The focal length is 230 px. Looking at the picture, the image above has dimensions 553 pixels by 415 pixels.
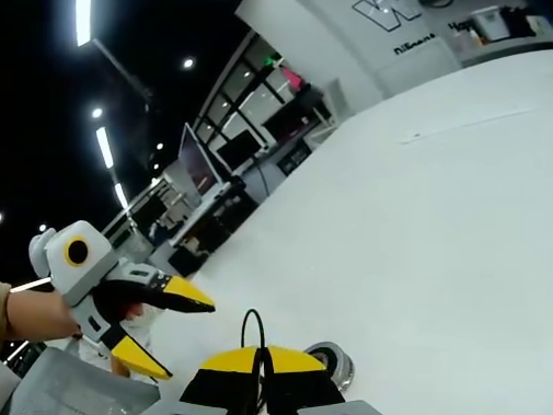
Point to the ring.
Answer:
(251, 334)

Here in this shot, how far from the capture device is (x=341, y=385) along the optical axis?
0.112 m

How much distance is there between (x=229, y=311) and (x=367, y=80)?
209.2 cm

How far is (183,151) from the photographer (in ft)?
2.698

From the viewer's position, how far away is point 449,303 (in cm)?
11.8

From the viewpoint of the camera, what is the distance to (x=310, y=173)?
644 millimetres

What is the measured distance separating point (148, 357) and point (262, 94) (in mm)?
3658

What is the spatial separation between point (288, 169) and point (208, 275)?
5.483ft

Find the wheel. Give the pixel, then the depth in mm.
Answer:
(333, 362), 123 mm

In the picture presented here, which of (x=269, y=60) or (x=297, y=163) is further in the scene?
(x=269, y=60)

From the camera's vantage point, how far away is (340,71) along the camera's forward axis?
5.887 feet

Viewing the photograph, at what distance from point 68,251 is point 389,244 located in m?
0.310

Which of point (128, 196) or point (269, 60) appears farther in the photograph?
point (128, 196)

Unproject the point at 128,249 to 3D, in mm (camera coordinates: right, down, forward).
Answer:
(-2675, 702, 3539)

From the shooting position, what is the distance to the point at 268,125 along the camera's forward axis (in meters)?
3.064

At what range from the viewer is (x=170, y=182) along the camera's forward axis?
4.232 m

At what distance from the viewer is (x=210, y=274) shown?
1.600ft

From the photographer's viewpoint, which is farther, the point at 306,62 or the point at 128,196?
the point at 128,196

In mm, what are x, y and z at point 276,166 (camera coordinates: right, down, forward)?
(2, -358, 2027)
